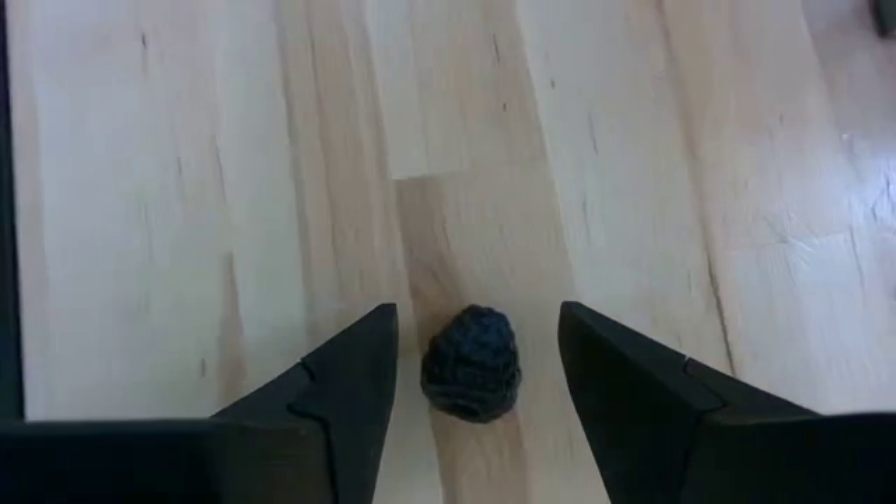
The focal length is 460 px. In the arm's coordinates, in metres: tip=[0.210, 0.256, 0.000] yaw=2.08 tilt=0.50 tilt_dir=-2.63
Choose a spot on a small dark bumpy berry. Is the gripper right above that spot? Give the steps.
Small dark bumpy berry: at (471, 375)
Going straight down, the gripper lands at: (490, 328)
Error right in the picture: about -0.005 m
Error up in the picture: about -0.011 m
Picture right, in the arm's axes = (cos(yaw), sin(yaw)) = (cos(2.08), sin(2.08)) = (-0.487, 0.873)
Picture up, in the arm's axes = (-sin(yaw), cos(yaw)) = (-0.873, -0.487)
Move = error right * picture right + error up * picture up = -0.005 * (-0.487, 0.873) + (-0.011) * (-0.873, -0.487) = (0.012, 0.001) m
Goal = tip + move = (0.210, 0.256) + (0.012, 0.001) = (0.222, 0.257) m
Distance to move = sqrt(0.012^2 + 0.001^2) = 0.012 m
Lined up (within 0.02 m)? 0.012 < 0.02, so yes
